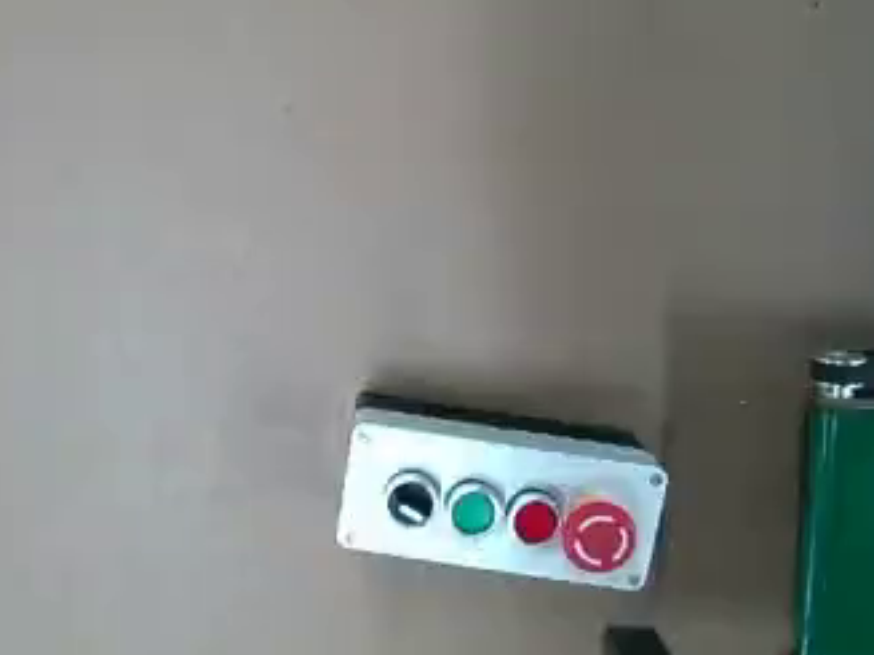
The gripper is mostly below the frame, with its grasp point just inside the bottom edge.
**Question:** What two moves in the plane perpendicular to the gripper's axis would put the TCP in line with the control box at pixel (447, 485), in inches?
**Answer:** right 1.9 inches, down 3.7 inches

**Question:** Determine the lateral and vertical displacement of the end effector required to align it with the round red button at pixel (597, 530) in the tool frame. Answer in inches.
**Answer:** right 4.9 inches, down 4.5 inches

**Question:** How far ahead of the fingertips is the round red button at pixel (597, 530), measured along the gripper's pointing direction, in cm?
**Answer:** ~37.1 centimeters

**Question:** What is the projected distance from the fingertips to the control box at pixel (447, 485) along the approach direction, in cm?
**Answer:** ~38.9 centimeters

